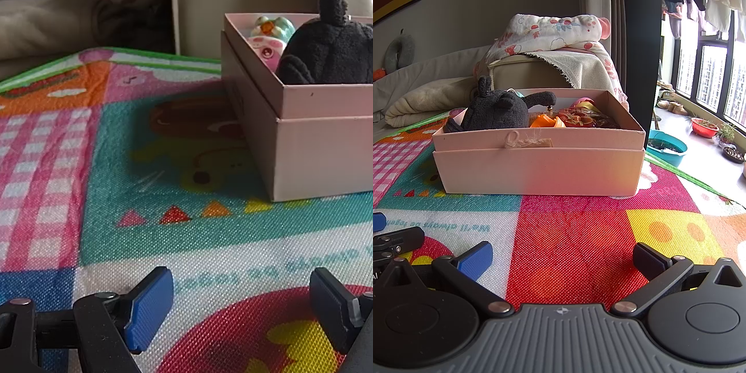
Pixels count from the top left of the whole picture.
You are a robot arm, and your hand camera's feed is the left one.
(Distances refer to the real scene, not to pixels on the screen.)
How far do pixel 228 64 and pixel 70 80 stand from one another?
18.8cm

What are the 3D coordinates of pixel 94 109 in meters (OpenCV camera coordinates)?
(-0.084, -0.068, 0.336)

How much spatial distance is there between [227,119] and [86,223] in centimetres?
14.4

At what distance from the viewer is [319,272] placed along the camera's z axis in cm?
12.6

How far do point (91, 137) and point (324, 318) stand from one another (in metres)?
0.231

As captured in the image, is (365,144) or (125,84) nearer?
(365,144)

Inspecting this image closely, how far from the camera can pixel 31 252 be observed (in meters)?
0.192

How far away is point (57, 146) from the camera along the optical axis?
285 mm

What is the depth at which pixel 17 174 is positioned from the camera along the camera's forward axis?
10.01 inches

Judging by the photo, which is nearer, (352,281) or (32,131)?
(352,281)

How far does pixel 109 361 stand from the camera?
0.072 m

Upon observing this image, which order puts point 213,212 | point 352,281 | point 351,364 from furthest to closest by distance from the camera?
point 213,212
point 352,281
point 351,364

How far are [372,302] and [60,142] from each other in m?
0.256

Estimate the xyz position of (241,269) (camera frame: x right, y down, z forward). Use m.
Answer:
(0.025, 0.038, 0.174)

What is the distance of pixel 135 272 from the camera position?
0.178m

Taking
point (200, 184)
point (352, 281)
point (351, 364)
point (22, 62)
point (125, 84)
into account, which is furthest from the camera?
point (22, 62)

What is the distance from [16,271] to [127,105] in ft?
0.645

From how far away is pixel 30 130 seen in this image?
309 millimetres

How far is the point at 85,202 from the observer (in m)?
0.225

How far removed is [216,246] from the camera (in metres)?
0.188

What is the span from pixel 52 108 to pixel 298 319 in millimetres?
290

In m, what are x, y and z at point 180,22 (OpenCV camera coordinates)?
(-0.011, -0.198, 0.442)

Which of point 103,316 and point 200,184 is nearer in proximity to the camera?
point 103,316
